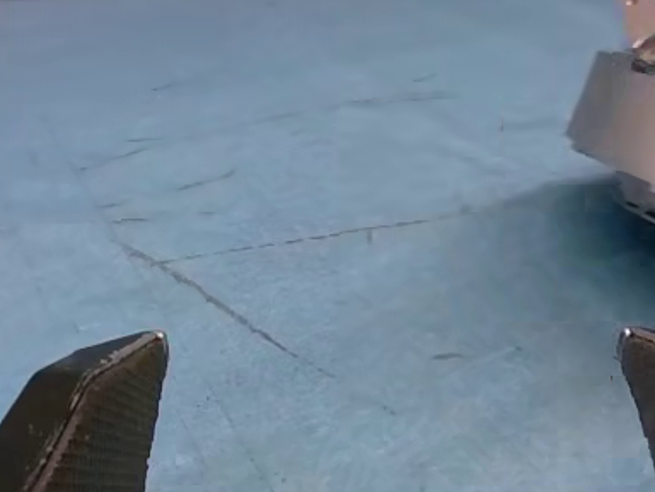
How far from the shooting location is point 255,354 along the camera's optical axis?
160mm

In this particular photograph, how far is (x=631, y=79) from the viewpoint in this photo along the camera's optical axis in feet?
0.557

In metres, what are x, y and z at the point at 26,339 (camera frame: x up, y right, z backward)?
(-0.023, -0.074, -0.166)

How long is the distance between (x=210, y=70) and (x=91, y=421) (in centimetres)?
25.8

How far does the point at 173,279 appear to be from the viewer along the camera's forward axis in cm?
18.5

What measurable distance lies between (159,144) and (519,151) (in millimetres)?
130

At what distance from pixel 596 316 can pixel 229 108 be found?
0.169 m

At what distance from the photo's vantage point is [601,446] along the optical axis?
0.445 ft

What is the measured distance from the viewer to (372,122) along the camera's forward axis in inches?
10.37

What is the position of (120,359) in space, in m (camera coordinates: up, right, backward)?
(-0.015, -0.026, -0.086)

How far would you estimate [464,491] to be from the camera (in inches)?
4.95

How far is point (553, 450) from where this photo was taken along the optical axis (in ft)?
0.442

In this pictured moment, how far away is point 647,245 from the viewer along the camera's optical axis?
19.4 centimetres

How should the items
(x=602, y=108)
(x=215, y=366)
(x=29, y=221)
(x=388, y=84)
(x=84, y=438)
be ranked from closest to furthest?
1. (x=84, y=438)
2. (x=215, y=366)
3. (x=602, y=108)
4. (x=29, y=221)
5. (x=388, y=84)

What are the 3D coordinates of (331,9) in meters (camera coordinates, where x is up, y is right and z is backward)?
(0.132, 0.003, -0.388)

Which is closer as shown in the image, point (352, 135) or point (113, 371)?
point (113, 371)

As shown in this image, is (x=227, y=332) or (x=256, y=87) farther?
(x=256, y=87)

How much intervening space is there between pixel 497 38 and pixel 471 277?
20.2 cm

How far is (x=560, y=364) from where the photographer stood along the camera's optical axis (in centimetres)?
15.5

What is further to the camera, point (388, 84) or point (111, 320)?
point (388, 84)

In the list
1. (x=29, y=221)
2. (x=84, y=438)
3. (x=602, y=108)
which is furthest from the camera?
(x=29, y=221)

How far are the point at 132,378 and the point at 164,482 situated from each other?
0.168 feet
